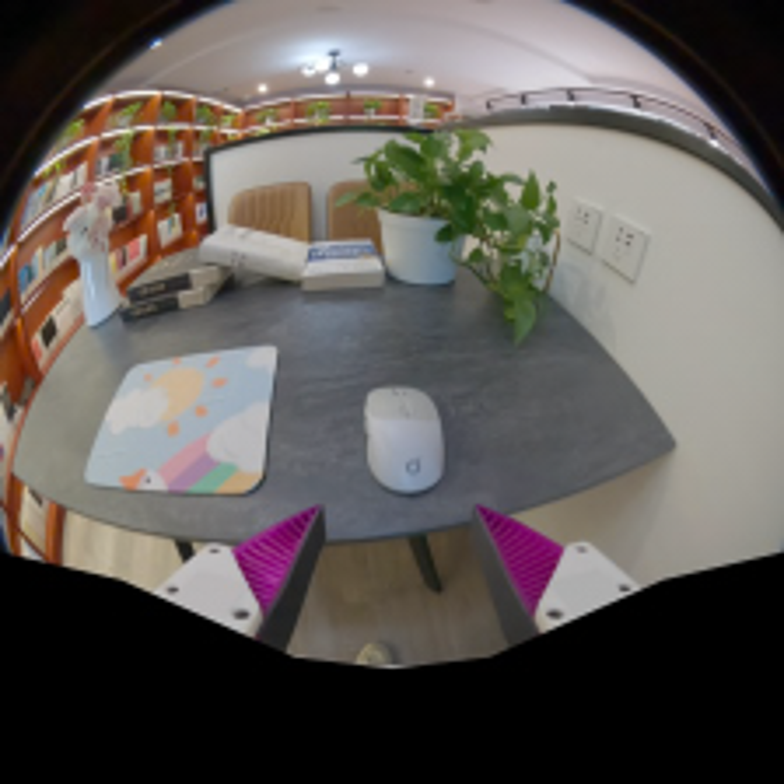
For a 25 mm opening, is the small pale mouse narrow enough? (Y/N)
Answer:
N
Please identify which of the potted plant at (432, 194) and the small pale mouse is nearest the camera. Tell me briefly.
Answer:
Pretty sure it's the small pale mouse.
